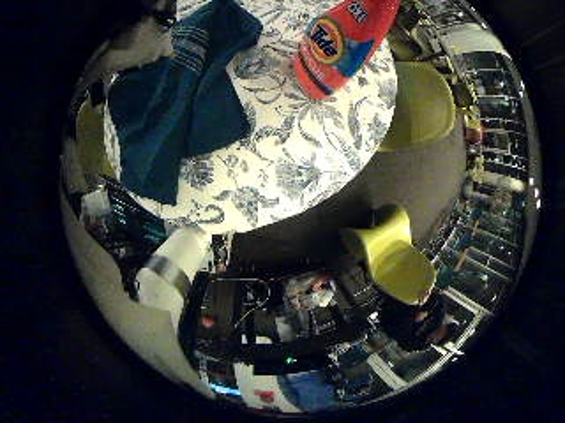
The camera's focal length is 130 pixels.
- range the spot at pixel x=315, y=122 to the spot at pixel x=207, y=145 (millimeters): 198
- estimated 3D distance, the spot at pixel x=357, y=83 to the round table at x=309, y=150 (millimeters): 204
